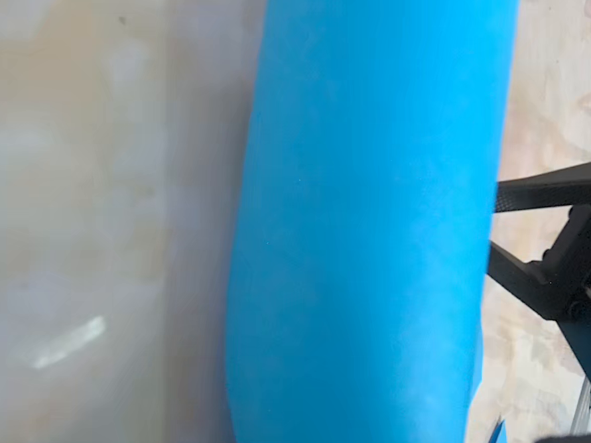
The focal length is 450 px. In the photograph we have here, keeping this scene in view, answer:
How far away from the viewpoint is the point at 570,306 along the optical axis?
165 millimetres

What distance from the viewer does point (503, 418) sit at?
10.16 inches

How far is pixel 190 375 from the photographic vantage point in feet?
0.296

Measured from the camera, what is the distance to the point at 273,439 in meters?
0.074

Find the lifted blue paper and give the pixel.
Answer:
[365,247]

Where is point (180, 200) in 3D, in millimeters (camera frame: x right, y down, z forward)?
(-20, -3, 87)

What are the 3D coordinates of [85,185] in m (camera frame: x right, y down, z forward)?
(-0.031, -0.005, 0.075)

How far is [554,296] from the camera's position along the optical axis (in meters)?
0.166

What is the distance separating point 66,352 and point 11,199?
0.023 metres

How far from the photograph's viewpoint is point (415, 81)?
6.5 cm

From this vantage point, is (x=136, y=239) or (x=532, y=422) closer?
(x=136, y=239)

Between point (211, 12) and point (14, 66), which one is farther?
point (211, 12)

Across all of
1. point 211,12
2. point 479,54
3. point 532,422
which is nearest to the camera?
point 479,54

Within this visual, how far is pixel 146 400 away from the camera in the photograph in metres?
0.083

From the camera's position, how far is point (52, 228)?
72 mm

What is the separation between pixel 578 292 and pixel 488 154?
0.419 ft

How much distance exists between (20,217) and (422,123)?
5.8cm
